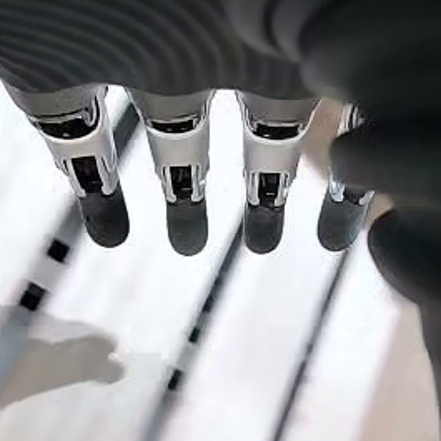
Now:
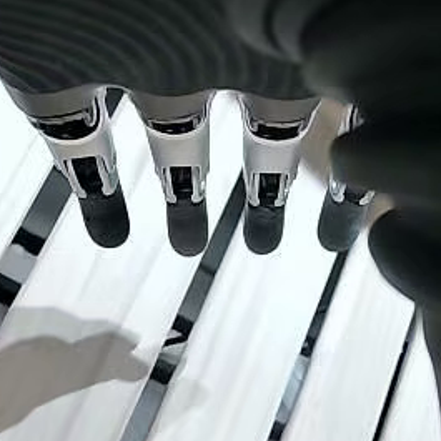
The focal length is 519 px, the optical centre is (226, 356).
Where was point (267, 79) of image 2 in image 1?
on the gripper
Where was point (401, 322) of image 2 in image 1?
hidden
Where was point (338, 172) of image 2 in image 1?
on the gripper
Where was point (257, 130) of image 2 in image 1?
on the gripper
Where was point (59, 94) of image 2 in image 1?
on the gripper
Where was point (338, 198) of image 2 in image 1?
on the gripper
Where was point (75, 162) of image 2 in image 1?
on the gripper
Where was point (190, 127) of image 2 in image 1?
on the gripper
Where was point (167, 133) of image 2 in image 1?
on the gripper
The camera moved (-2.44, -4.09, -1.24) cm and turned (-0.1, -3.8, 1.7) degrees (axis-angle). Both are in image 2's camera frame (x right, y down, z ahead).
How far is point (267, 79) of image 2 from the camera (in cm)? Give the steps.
Match in image 1: it moves with the camera, so can't triangulate
Depth by eye ≈ 8.4 cm
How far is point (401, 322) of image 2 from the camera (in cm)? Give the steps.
Match in image 1: hidden, so can't triangulate
Depth by eye ≈ 28.4 cm
